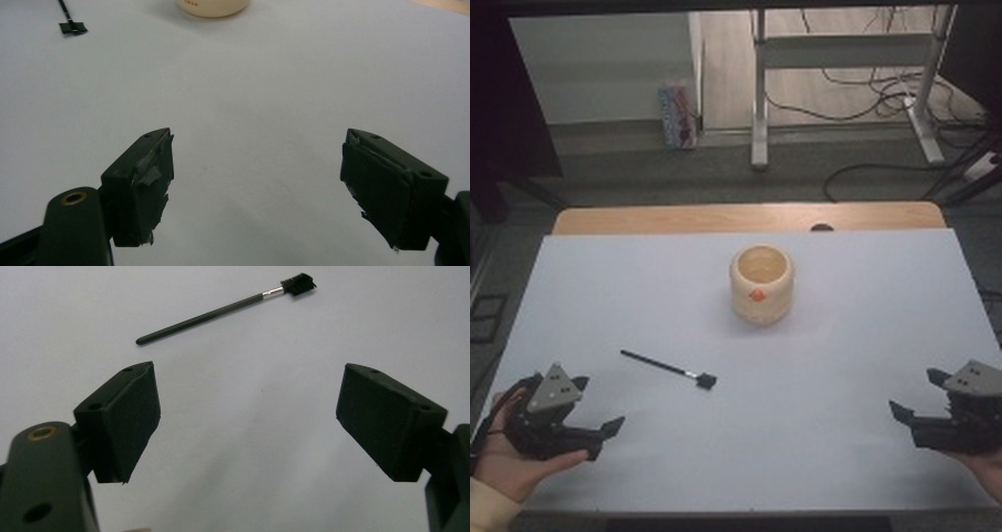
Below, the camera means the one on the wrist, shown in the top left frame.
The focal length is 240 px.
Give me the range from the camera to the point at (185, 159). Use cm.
18.3
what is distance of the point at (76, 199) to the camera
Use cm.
6.6
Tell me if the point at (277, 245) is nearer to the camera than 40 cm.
Yes
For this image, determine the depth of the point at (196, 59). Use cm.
25.1
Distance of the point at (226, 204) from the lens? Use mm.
163
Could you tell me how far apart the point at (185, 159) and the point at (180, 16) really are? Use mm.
202
